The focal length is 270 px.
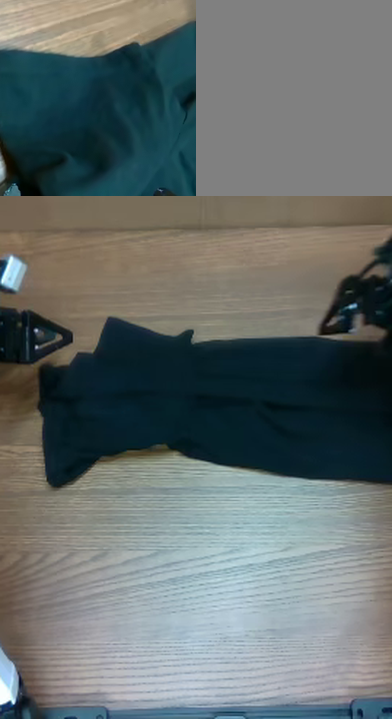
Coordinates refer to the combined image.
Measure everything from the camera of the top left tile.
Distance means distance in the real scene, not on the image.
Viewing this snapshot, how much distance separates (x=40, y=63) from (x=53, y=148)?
0.07 m

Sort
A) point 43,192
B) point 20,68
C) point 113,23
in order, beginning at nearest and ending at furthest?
point 43,192, point 20,68, point 113,23

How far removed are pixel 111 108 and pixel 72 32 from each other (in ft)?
0.27

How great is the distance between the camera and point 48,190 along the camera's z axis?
0.15 meters

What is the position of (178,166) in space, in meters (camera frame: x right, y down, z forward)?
(0.075, 0.063, 0.253)

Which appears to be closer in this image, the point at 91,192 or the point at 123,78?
the point at 91,192

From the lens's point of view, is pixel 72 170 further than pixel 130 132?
No

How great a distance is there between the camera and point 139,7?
35.0 cm

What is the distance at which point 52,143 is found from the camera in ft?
0.63

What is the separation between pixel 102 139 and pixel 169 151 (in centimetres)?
7.3

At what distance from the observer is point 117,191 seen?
6.99 inches

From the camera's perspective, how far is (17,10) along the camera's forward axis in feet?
0.71

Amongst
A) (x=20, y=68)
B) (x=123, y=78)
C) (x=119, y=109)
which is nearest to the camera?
(x=20, y=68)

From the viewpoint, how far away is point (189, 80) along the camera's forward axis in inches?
14.28

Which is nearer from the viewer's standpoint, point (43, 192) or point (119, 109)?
point (43, 192)

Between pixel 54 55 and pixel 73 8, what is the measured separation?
6.7cm

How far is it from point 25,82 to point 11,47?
0.101ft

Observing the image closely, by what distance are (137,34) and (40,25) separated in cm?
13.9

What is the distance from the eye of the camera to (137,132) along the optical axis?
21.7 centimetres

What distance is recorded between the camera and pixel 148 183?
0.21 meters

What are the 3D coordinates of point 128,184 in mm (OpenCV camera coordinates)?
(21, 60, 187)

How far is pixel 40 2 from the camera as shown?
237 mm

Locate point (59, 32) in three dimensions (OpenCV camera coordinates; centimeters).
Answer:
(-3.5, -5.8, 24.2)
